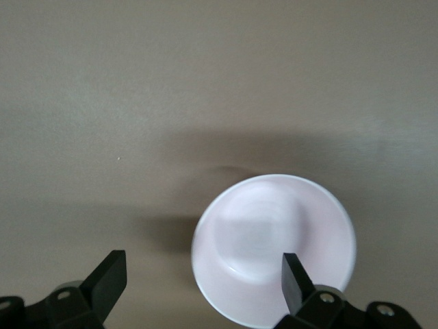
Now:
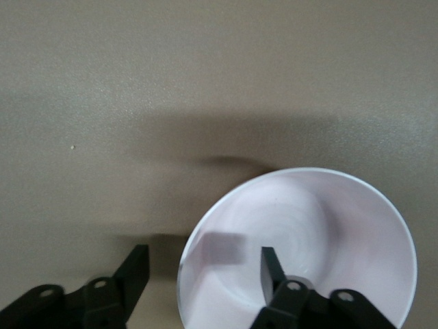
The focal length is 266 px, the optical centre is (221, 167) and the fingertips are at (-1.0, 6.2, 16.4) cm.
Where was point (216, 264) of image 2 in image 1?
[218, 244]
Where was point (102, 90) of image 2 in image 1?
[141, 119]
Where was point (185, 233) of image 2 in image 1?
[196, 217]
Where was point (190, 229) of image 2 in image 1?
[199, 215]
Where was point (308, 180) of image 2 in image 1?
[284, 184]
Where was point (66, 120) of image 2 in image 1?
[115, 140]
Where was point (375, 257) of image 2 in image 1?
[331, 241]
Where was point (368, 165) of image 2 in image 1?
[330, 173]
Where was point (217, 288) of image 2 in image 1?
[219, 262]
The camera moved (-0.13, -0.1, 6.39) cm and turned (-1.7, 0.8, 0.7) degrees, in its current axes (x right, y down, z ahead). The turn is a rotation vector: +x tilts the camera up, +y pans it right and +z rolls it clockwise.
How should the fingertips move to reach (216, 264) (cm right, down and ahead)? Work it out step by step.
In image 1: (218, 244)
Lens distortion: small
Without the rotation = (218, 244) rotated by (1.7, -0.8, -0.7) degrees = (215, 236)
Parallax in y = 236 − 264 = -28 px
Pixels from centre = 236 − 167 = 69 px
Depth = (focal length × move down − pixels from centre × move ahead) / parallax = (266 × (-0.1) − 69 × 6.39) / (-28) = (-26.6 − 440.91) / (-28) = -467.51 / (-28) = 16.7 cm
Right of the camera = (x − centre x) × depth / focal length = (216 − 221) × 16.7 / 266 = -0.3 cm
Down from the camera = (y − centre y) × depth / focal length = (264 − 167) × 16.7 / 266 = 6.1 cm
Offset = (right, down, depth) − fingertips = (-0.3, 6.1, 16.7) − (-1.0, 6.2, 16.4) = (0.7, -0.1, 0.3) cm
Between the fingers? yes
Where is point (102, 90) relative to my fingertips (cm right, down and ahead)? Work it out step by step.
In image 1: (141, 119)
Lens distortion: small
Without the rotation = (141, 119) rotated by (1.7, -0.8, -0.7) degrees = (136, 112)
Parallax in x = 136 − 102 = 34 px
Pixels from centre = 136 − 221 = -85 px
Depth = (focal length × move right − pixels from centre × move ahead) / parallax = (266 × (-0.13) − (-85) × 6.39) / 34 = (-34.58 − (-543.15)) / 34 = 508.57 / 34 = 15.0 cm
Right of the camera = (x − centre x) × depth / focal length = (102 − 221) × 15.0 / 266 = -6.7 cm
Down from the camera = (y − centre y) × depth / focal length = (90 − 167) × 15.0 / 266 = -4.3 cm
Offset = (right, down, depth) − fingertips = (-6.7, -4.3, 15.0) − (-1.0, 6.2, 16.4) = (-5.7, -10.5, -1.4) cm
Between the fingers? no
